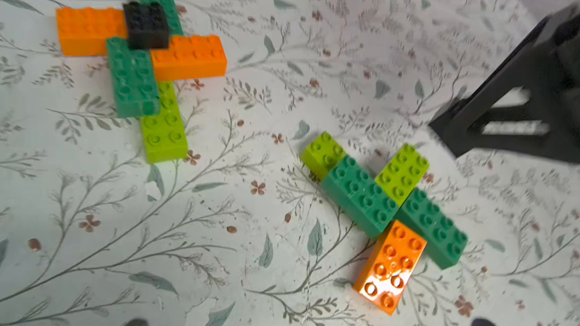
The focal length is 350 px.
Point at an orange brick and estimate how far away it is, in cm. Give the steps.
Position in the image: (395, 256)
Endpoints: (370, 256), (409, 276)
Apparent size = √((409 - 370)² + (276 - 256)²) = 44 px
Physical size ≈ 3.6 cm
Distance = focal length · physical size / apparent size = 350 · 3.6 / 44 = 28.6 cm
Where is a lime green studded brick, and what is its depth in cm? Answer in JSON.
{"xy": [398, 178], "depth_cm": 32.7}
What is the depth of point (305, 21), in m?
0.436
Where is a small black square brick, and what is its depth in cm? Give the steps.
Position in the image: (146, 16)
Endpoints: (144, 5), (150, 49)
Apparent size = √((150 - 144)² + (49 - 5)²) = 44 px
Physical size ≈ 3.5 cm
Distance = focal length · physical size / apparent size = 350 · 3.5 / 44 = 27.8 cm
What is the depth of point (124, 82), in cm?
27.5
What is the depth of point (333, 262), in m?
0.297
